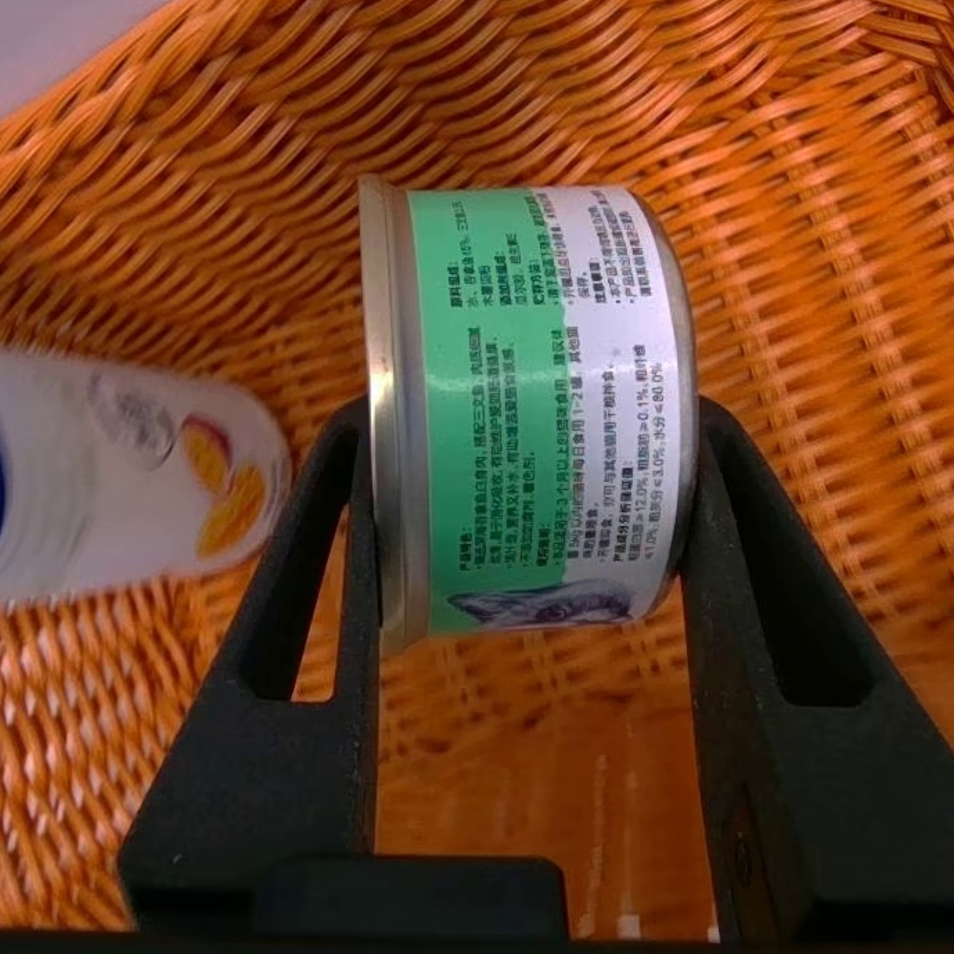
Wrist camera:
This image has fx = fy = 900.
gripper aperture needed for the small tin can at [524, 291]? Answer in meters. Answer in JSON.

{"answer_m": 0.034}

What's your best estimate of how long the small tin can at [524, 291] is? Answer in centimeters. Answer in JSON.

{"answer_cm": 5.2}

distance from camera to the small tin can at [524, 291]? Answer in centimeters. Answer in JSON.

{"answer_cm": 9.6}

